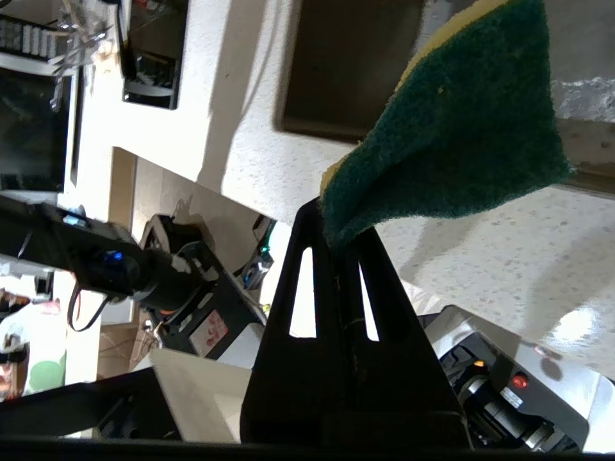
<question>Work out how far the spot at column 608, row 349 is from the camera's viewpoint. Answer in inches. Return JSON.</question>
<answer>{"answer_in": 9.4}</answer>
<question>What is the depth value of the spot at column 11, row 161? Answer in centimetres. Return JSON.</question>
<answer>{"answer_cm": 118.2}</answer>
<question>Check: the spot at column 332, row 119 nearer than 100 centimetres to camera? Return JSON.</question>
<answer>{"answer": true}</answer>
